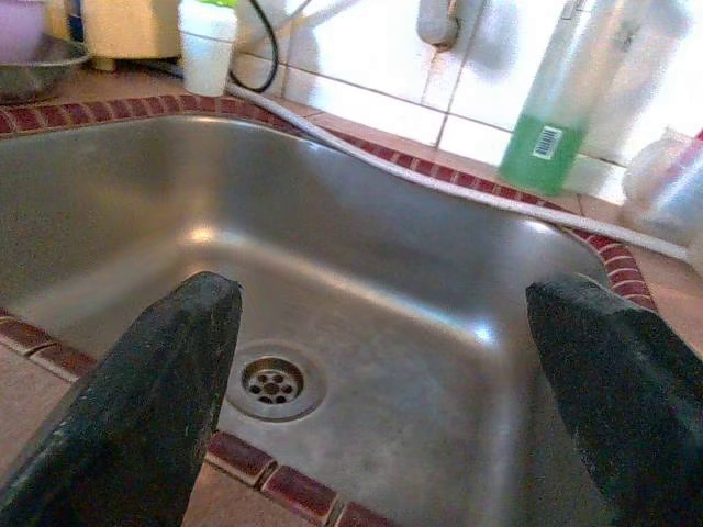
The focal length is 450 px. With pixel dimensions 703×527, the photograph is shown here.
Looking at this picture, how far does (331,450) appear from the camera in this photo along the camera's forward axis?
1.024 feet

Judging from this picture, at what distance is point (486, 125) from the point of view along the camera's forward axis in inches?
17.39

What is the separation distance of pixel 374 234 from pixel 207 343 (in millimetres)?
351

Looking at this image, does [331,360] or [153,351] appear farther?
[331,360]

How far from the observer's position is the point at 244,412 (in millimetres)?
323

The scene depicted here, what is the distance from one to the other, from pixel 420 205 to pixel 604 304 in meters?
0.319

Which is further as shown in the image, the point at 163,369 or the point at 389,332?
the point at 389,332

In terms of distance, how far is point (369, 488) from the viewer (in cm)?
29.4

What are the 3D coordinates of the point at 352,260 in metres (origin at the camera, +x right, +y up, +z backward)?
(0.000, -0.003, -0.443)

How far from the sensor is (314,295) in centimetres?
45.0

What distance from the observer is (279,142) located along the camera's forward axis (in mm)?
426

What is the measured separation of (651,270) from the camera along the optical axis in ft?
0.986

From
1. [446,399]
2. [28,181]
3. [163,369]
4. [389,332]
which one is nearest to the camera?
[163,369]

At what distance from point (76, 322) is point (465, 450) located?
317 millimetres

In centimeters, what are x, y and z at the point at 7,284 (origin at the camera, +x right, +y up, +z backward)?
(-24.1, -1.9, -30.6)

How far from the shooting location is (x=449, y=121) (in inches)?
17.79

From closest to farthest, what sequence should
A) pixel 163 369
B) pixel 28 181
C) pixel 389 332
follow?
pixel 163 369
pixel 28 181
pixel 389 332

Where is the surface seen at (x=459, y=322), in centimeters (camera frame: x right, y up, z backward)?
(10.2, -6.1, -41.9)

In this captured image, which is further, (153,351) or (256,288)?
(256,288)

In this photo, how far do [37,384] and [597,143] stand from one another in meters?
0.453

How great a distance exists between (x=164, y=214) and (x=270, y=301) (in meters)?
0.134

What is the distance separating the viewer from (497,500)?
284mm

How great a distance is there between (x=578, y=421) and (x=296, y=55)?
19.10 inches
